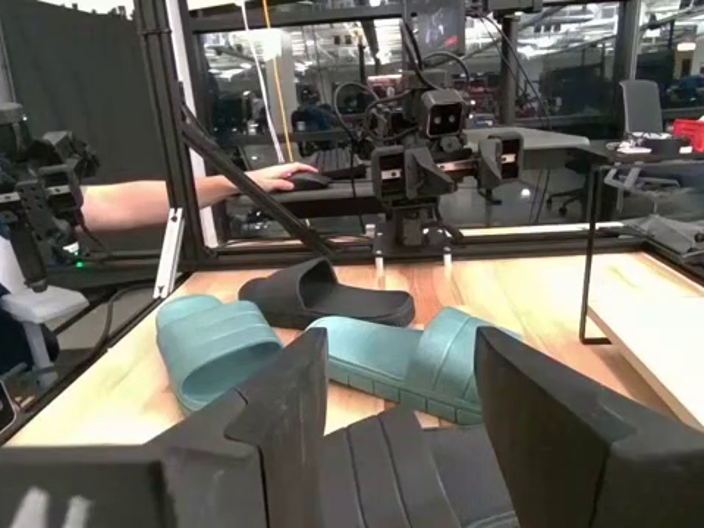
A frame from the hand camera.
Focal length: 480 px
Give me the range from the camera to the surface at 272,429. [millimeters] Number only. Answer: 64
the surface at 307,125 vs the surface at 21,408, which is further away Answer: surface at 307,125
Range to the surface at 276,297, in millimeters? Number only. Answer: 560
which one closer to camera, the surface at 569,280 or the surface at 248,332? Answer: surface at 248,332
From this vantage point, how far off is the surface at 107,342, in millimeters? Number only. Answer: 568
